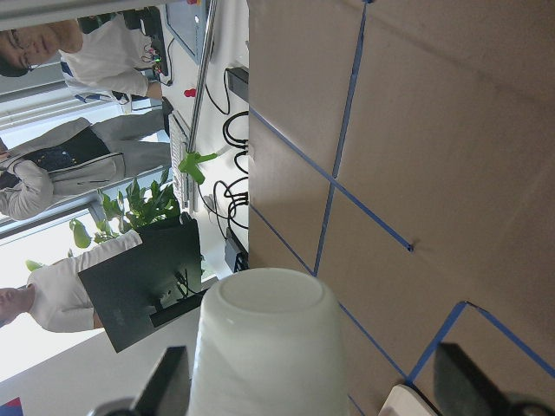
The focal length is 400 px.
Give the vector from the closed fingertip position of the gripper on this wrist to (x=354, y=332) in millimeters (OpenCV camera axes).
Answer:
(124, 168, 570)

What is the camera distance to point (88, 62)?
1.458 metres

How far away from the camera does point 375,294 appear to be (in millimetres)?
629

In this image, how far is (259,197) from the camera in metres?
0.845

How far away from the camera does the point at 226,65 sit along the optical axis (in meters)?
0.901

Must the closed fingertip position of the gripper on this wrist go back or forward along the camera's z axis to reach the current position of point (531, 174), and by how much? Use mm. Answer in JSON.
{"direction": "forward", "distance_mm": 194}

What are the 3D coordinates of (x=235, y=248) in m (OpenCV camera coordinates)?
(-0.137, 0.126, 1.256)

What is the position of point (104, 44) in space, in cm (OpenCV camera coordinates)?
(-62.2, -58.2, 143.1)

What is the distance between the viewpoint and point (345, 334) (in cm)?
75.9

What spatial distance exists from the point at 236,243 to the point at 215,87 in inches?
19.21

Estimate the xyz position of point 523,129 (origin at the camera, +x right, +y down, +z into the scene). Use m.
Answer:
(0.210, -0.068, 0.345)

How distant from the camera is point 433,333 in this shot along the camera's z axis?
54.9 cm

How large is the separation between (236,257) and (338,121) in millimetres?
805

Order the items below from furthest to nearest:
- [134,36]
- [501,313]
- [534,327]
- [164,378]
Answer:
1. [134,36]
2. [501,313]
3. [534,327]
4. [164,378]

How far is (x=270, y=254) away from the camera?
0.912m

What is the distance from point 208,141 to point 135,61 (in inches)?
23.58

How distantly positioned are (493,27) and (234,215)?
0.884 meters

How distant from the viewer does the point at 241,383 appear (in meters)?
0.148

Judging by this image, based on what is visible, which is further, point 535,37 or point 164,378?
point 535,37

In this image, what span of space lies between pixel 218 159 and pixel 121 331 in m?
0.595

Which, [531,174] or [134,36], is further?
[134,36]

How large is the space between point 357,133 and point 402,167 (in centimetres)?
7.8

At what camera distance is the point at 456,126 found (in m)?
0.397

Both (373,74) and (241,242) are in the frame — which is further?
(241,242)

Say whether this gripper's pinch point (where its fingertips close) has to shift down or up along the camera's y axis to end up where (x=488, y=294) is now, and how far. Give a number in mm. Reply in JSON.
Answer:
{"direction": "down", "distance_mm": 38}

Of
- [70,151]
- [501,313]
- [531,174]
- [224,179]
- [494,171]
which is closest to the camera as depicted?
[531,174]

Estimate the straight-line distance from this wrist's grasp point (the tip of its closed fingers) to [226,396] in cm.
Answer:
3.5
